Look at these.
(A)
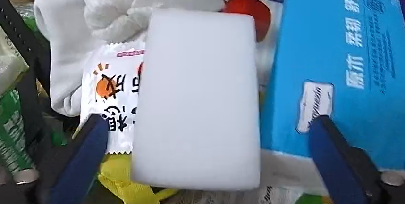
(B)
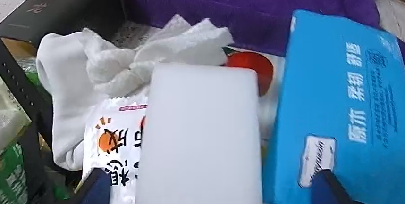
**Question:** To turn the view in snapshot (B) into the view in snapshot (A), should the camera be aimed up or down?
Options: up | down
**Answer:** down

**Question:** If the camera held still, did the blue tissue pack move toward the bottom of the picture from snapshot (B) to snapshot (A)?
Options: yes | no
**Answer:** no

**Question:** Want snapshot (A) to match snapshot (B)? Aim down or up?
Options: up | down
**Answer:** up

